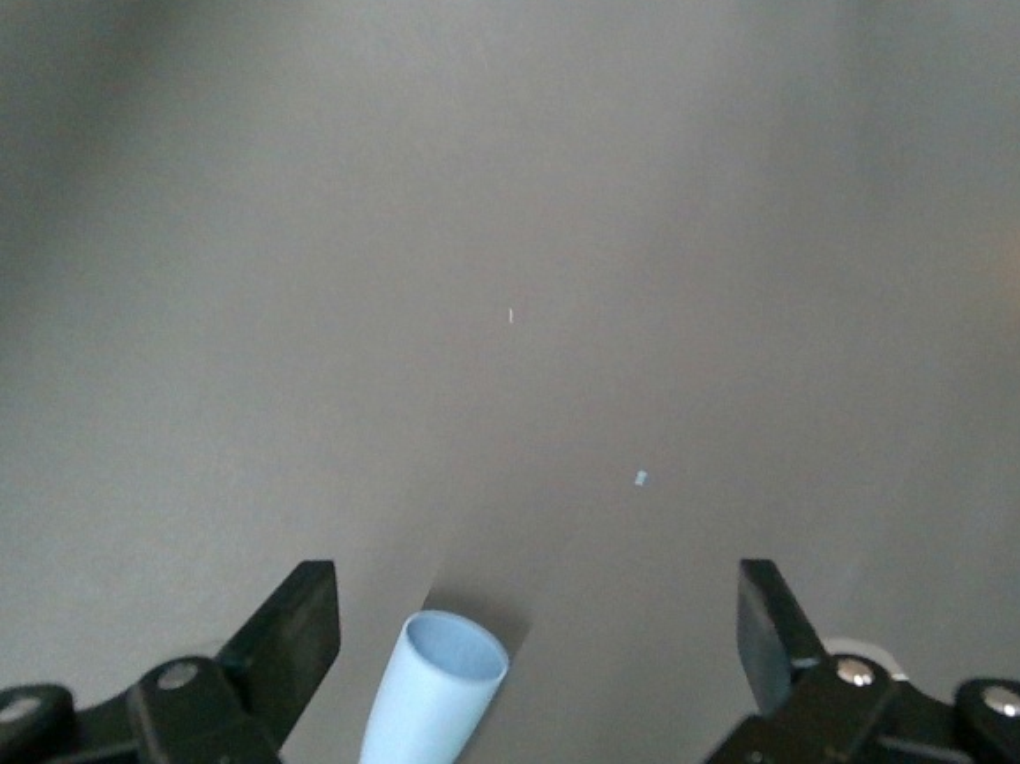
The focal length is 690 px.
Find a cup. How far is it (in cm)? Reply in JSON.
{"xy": [429, 692], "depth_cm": 44.7}
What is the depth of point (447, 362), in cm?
50.2
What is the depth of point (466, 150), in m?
0.501
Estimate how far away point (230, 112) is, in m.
0.474
